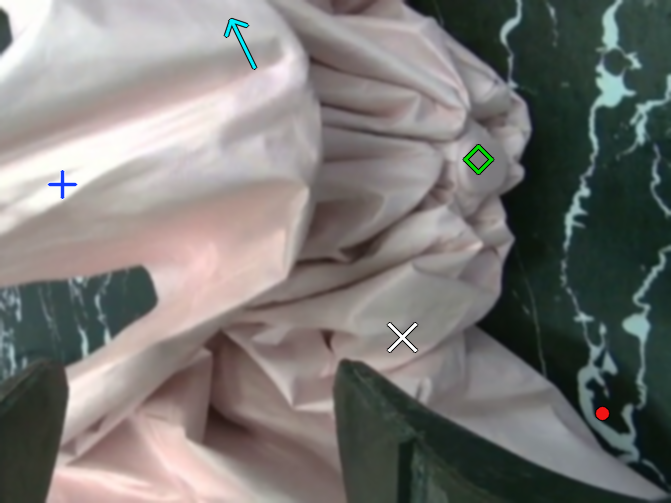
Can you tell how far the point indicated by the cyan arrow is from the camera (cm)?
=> 13.4
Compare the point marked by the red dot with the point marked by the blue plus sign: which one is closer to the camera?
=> point marked by the blue plus sign
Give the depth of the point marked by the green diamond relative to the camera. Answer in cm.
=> 19.3
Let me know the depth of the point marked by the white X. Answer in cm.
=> 19.5
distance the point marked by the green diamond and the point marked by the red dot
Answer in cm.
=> 9.3
